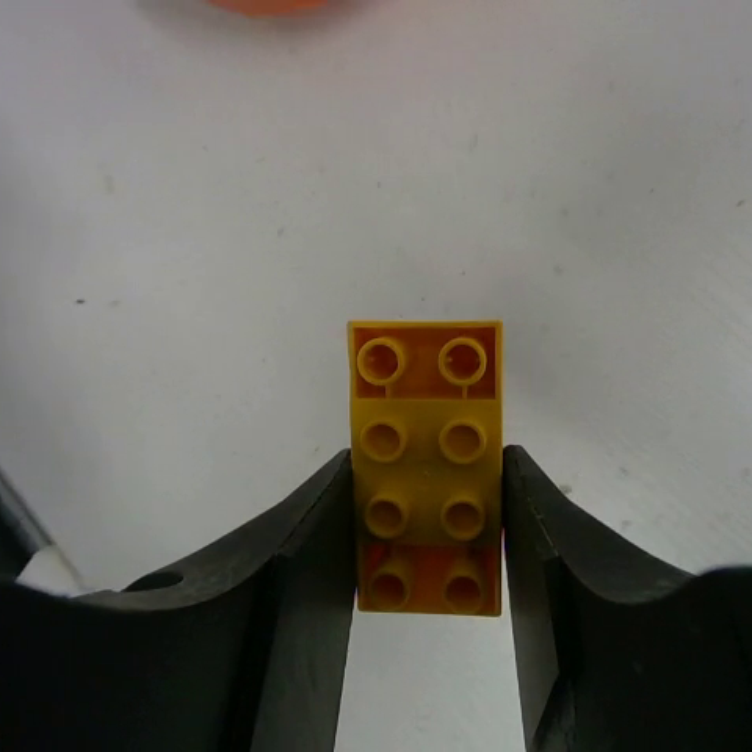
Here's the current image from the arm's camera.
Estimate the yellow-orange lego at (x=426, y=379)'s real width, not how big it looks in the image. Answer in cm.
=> 3.0 cm
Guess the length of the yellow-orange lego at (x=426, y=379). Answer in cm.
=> 6.0 cm
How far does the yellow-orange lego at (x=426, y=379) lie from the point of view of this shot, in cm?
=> 12.7 cm
